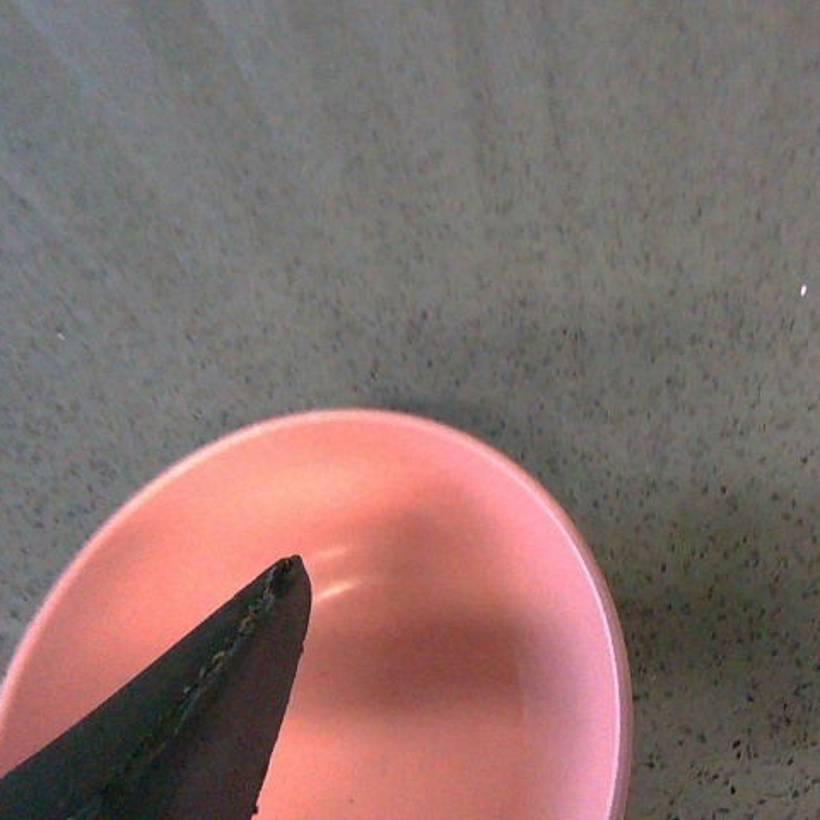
In the gripper's frame, where vertically is the bowl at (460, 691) compared with the gripper's line of pointing? No need to be exact.
Down: 3 inches.
left or right of the gripper, the bowl?
Left.
How far in front of the tool tip does the bowl sit along the tool axis, ignoring sideways offset? No need to be exact.
2 inches.
